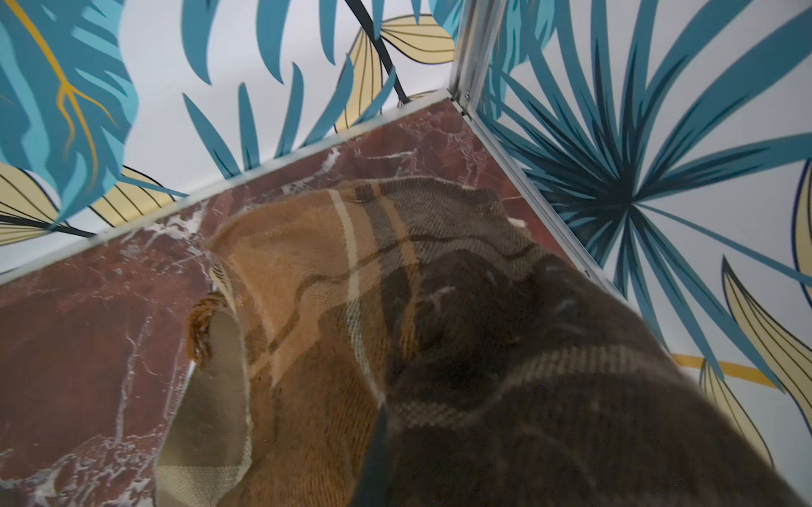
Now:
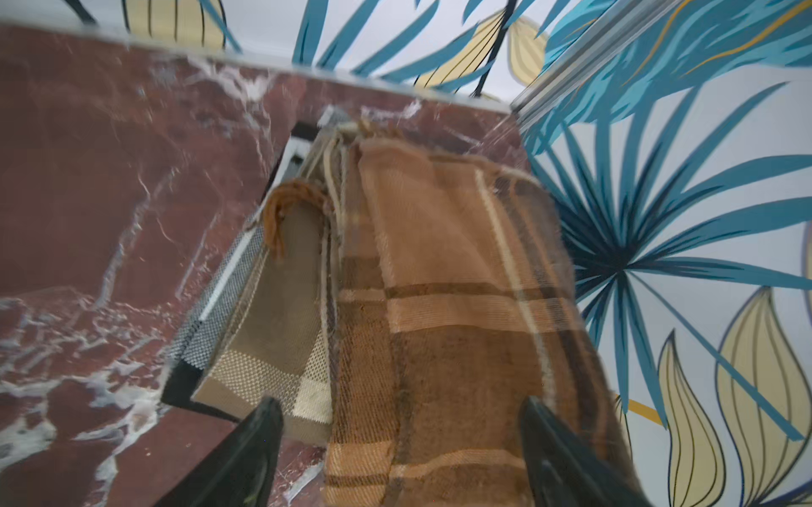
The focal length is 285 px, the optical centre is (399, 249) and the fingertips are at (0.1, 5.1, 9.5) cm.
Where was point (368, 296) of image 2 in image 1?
[262, 362]
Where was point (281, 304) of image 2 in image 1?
[209, 409]
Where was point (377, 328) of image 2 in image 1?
[267, 390]
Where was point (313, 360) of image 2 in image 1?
[247, 447]
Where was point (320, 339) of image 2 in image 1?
[250, 424]
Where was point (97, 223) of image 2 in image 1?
[106, 381]
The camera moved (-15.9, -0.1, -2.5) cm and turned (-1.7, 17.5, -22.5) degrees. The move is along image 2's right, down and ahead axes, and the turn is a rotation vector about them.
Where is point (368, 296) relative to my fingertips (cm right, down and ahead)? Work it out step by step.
Same point in image 1: (262, 362)
Lens distortion: small
Corrected for the turn = (262, 362) rotated by (1.7, -17.5, 22.5) degrees = (92, 285)
Shift in x = 92 - 368 = -276 px
Pixels from centre = 92 - 399 = -307 px
Depth = (focal length × move right - pixels from centre × move ahead) / shift = (285 × (-15.9) - (-307) × (-2.5)) / (-276) = (-4531.5 - 767.5) / (-276) = -5299 / (-276) = 19.2 cm
Right of the camera ≈ -2.1 cm
Down from the camera ≈ 2.9 cm
From the fingertips = (right, down, depth) - fingertips = (-2.1, 2.9, 19.2) - (0.1, 5.1, 9.5) = (-2.2, -2.2, 9.7) cm
Would closing now pinch that exact spot? no
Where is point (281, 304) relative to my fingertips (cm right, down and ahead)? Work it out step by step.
Same point in image 1: (209, 409)
Lens distortion: small
Corrected for the turn = (209, 409) rotated by (1.7, -17.5, 22.5) degrees = (-21, 320)
Shift in x = -21 - 281 = -302 px
Pixels from centre = -21 - 399 = -420 px
Depth = (focal length × move right - pixels from centre × move ahead) / shift = (285 × (-15.9) - (-420) × (-2.5)) / (-302) = (-4531.5 - 1050) / (-302) = -5581.5 / (-302) = 18.5 cm
Right of the camera ≈ -7.7 cm
Down from the camera ≈ 3.3 cm
From the fingertips = (right, down, depth) - fingertips = (-7.7, 3.3, 18.5) - (0.1, 5.1, 9.5) = (-7.8, -1.8, 9.0) cm
Would closing now pinch that exact spot? no
